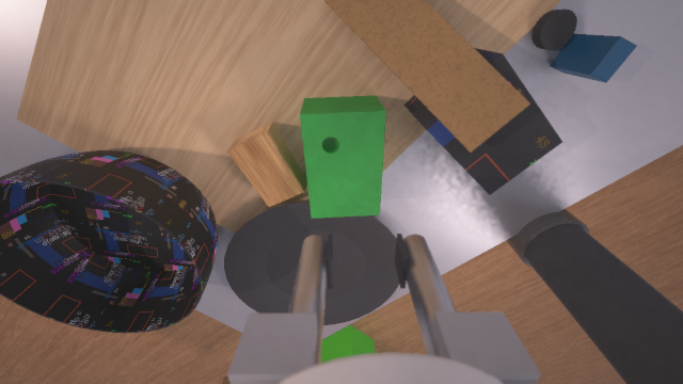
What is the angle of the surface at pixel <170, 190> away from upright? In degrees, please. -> 7
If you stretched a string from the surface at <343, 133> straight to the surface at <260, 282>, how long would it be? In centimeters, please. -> 27.5
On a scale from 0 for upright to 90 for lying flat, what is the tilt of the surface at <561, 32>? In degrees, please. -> 90
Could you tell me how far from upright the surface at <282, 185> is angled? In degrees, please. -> 90
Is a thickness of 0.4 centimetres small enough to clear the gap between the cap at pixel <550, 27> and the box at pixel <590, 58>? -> yep
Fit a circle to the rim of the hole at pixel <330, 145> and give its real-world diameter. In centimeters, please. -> 1.5
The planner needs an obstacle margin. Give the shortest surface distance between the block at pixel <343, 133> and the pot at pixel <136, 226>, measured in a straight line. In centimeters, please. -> 11.4
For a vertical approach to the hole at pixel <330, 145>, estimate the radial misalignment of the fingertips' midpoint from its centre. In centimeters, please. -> 2.0
